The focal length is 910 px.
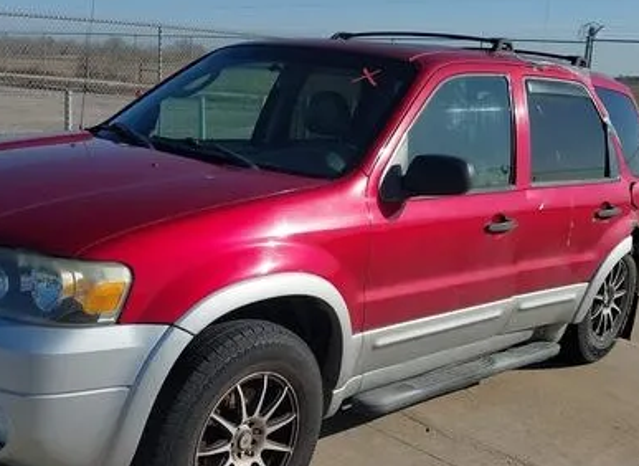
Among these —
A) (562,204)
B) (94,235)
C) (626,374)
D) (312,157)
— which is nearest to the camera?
(94,235)

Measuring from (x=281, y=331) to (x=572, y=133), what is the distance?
239 centimetres

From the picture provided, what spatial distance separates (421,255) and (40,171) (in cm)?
156

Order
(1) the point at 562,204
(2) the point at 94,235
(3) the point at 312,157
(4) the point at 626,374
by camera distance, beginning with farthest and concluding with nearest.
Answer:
1. (4) the point at 626,374
2. (1) the point at 562,204
3. (3) the point at 312,157
4. (2) the point at 94,235

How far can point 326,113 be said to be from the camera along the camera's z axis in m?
3.97

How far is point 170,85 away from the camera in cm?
457

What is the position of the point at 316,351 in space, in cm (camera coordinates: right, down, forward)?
(-1, 47, 358)

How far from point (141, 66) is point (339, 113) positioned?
20084 millimetres

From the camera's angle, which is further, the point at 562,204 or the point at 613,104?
the point at 613,104

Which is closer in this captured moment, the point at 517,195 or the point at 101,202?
the point at 101,202

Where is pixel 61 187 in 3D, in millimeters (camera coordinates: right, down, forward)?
(-905, -160, 3140)

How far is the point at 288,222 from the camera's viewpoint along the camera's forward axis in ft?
10.4

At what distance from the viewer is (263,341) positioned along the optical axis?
307 cm

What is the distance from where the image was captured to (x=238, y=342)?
3004 millimetres

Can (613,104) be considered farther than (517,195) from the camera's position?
Yes

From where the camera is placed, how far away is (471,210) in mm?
3994

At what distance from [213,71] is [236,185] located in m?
1.42

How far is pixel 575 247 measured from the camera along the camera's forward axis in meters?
4.78

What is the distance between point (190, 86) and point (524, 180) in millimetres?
1685

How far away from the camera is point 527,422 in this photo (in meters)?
4.60

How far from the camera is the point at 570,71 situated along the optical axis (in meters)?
5.01

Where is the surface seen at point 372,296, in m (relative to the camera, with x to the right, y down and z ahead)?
(0.21, 0.25, 3.59)

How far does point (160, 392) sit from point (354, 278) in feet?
3.01
